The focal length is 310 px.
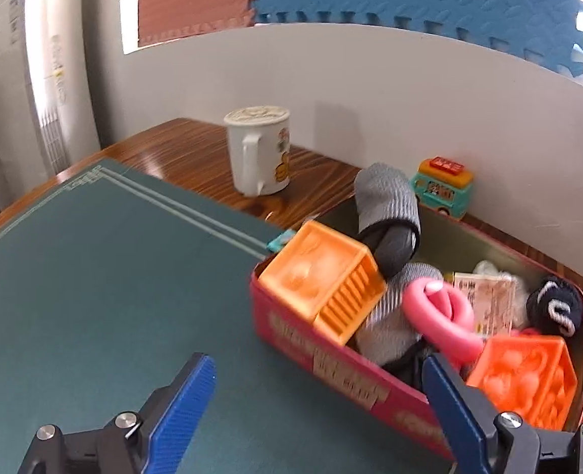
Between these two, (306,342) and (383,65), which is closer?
(306,342)

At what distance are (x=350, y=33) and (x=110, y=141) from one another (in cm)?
138.7

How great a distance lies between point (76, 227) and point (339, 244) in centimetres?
39.5

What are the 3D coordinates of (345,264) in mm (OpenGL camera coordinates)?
(31, -16, -178)

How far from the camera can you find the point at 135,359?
0.218 m

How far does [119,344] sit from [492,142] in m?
0.450

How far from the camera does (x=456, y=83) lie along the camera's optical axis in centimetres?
30.5

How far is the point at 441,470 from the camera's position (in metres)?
0.140

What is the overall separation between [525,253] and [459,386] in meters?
0.331

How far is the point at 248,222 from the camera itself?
1.165 feet

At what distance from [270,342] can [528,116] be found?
361mm

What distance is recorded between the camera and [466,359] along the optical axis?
14.5 centimetres

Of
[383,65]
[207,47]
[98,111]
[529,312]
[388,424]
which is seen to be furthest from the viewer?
[98,111]

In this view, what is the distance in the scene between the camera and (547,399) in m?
0.097

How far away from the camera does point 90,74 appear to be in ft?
3.429

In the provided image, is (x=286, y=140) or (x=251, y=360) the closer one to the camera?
(x=251, y=360)

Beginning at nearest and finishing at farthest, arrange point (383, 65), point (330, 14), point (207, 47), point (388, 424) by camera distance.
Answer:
point (388, 424)
point (383, 65)
point (330, 14)
point (207, 47)

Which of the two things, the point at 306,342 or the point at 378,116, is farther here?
the point at 378,116

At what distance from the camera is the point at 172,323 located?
247 mm

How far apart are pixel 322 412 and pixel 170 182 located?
39.9 cm

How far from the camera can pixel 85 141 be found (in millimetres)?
1099

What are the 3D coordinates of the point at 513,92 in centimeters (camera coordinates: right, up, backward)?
(24.3, 17.4, -25.9)

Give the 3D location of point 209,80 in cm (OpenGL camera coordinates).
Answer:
(-18.9, 35.6, -62.5)
